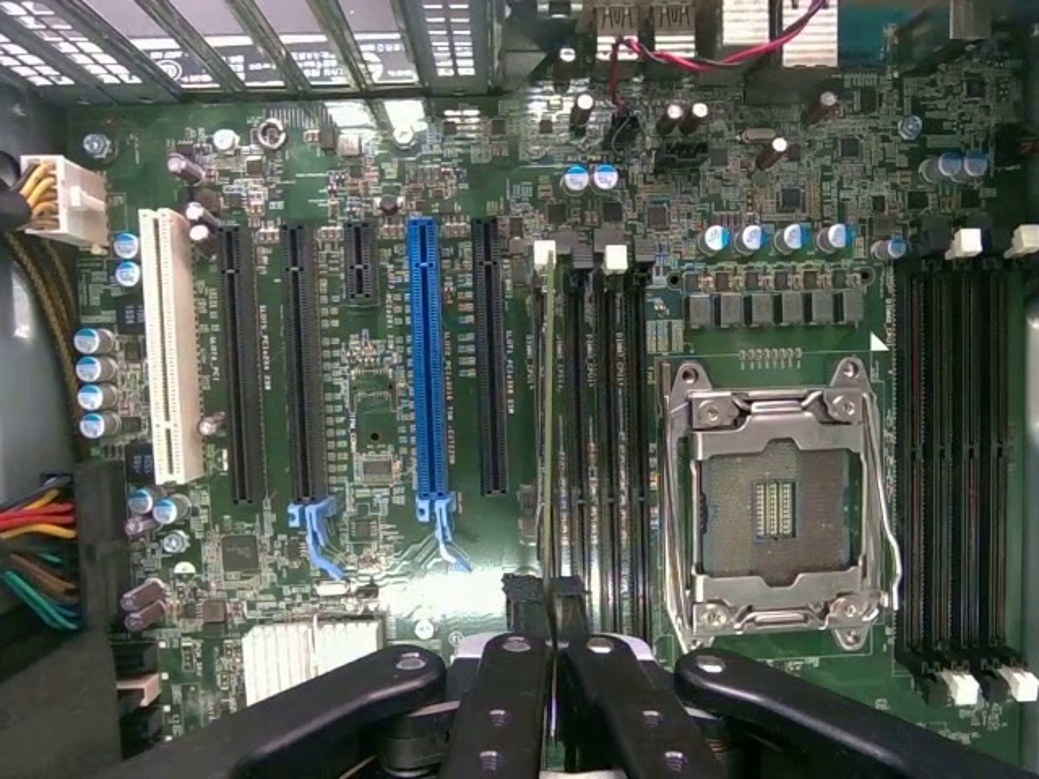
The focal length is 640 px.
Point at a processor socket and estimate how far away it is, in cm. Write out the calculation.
Position in the image: (776, 523)
Endpoints: (778, 388), (783, 628)
Apparent size = sqrt((783 - 778)**2 + (628 - 388)**2) = 240 px
Actual size ~ 8.3 cm
Distance from the camera = focal length * actual size / apparent size = 640 * 8.3 / 240 = 22.1 cm
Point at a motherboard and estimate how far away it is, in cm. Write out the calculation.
Position in the image: (546, 331)
Endpoints: (84, 414), (1019, 398)
Apparent size = sqrt((1019 - 84)**2 + (414 - 398)**2) = 935 px
Actual size ~ 31.9 cm
Distance from the camera = focal length * actual size / apparent size = 640 * 31.9 / 935 = 21.8 cm
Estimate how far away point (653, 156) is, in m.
0.215
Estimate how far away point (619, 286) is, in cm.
21.2
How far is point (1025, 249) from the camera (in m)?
0.204
